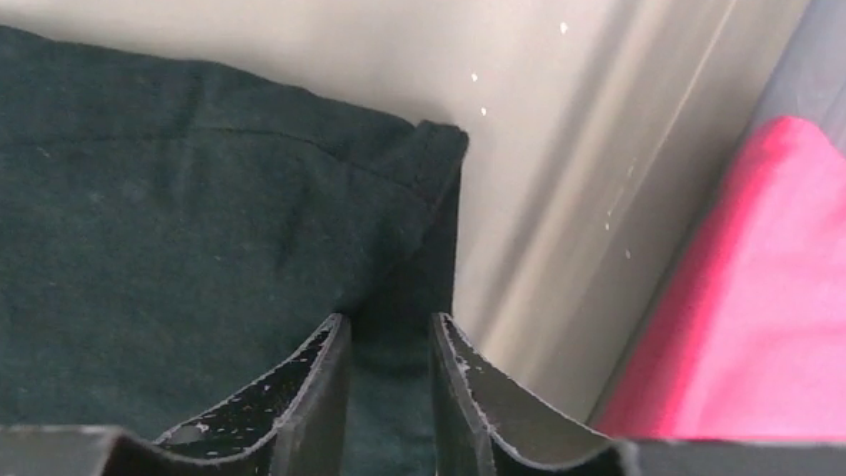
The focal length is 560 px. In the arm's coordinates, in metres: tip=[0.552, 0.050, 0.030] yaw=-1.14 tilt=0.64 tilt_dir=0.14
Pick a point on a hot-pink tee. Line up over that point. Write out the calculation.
Hot-pink tee: pixel (760, 312)
Going straight down, the gripper lands at: (388, 322)
Offset right in the picture ≈ 0.097 m
Offset up in the picture ≈ 0.004 m
Picture right, in the arm's axes = (cos(yaw), sin(yaw)) = (cos(-1.14), sin(-1.14)) = (0.418, -0.909)
Picture up, in the arm's axes = (-sin(yaw), cos(yaw)) = (0.909, 0.418)
Move = offset right · picture right + offset up · picture up = 0.097 · (0.418, -0.909) + 0.004 · (0.909, 0.418) = (0.044, -0.087) m
New position = tip + move = (0.552, 0.050) + (0.044, -0.087) = (0.596, -0.037) m
Distance to move = √(0.044² + (-0.087)²) = 0.097 m
Lined up before moving (within 0.02 m)? 0.097 ≥ 0.02, so no
